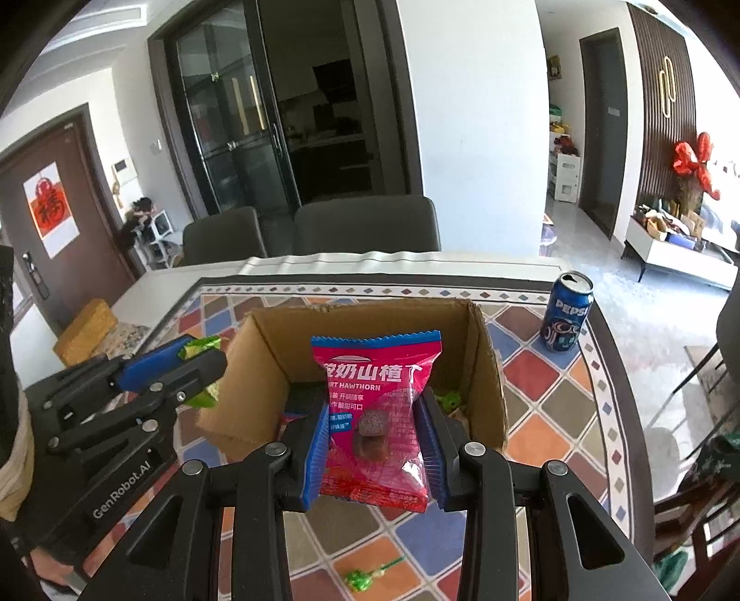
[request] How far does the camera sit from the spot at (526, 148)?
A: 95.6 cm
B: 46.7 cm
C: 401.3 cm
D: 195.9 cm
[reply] A
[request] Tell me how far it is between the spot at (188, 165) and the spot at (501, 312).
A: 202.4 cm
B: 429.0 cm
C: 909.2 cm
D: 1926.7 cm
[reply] A
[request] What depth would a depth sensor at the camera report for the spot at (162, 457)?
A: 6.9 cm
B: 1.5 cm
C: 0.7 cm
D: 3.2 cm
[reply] A
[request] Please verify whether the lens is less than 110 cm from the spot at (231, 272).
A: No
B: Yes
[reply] B
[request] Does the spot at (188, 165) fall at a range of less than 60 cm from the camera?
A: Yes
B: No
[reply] B
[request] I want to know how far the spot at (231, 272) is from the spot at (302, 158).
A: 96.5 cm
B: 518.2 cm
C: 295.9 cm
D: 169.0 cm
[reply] C
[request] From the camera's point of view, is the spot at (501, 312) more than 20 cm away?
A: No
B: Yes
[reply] B
